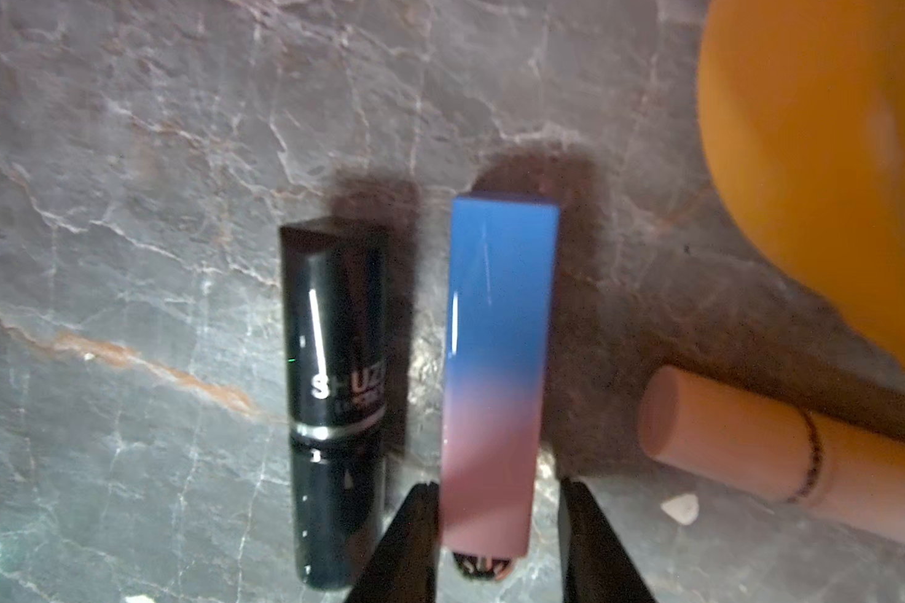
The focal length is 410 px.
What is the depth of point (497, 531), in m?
0.085
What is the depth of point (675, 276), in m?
0.091
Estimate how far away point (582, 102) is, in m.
0.084
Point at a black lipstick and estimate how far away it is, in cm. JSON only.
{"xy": [324, 495], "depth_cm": 8.7}
